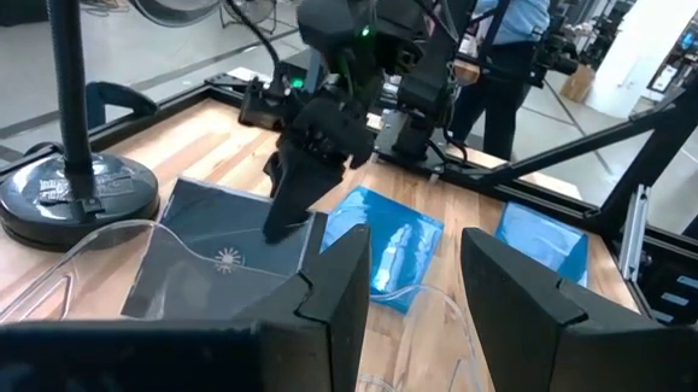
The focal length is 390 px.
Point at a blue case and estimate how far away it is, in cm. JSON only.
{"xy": [539, 235], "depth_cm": 60.4}
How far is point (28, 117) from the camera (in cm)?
189.8
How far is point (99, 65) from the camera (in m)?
2.54
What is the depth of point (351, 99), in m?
0.35
